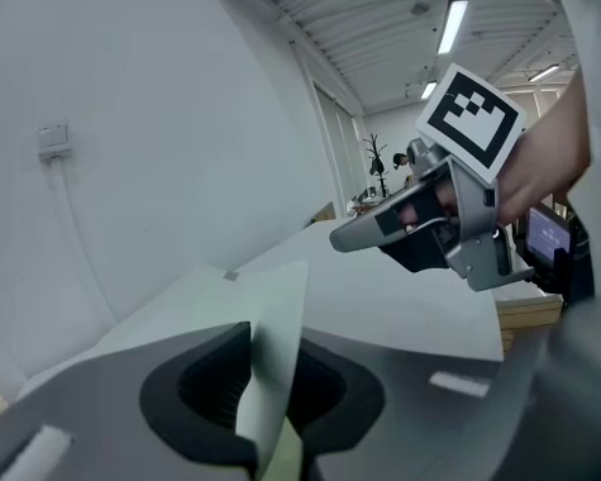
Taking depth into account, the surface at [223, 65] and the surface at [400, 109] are 5.21 metres apart.
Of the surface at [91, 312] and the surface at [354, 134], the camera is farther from the surface at [354, 134].
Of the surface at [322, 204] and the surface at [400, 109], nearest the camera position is the surface at [322, 204].
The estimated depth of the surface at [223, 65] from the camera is 0.67 metres.
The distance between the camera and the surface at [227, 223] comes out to 0.66 metres.
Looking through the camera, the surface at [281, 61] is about 1.22 metres away.
